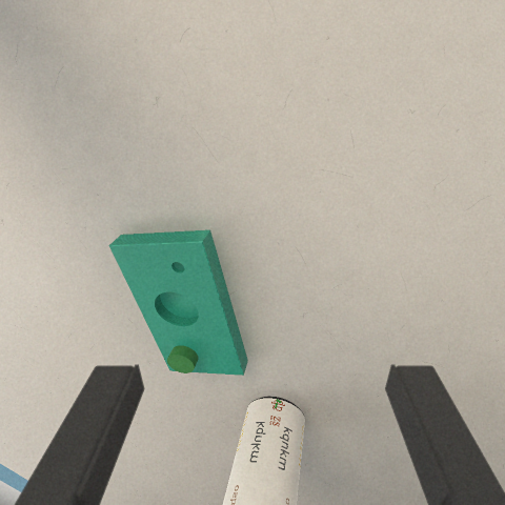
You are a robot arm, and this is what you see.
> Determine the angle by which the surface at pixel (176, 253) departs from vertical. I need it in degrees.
90
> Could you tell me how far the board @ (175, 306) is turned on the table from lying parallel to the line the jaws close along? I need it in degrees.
80
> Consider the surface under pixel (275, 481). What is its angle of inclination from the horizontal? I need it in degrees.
90
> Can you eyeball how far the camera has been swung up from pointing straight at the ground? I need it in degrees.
36
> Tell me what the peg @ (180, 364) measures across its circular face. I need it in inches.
1
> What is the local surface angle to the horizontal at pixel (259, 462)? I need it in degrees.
90
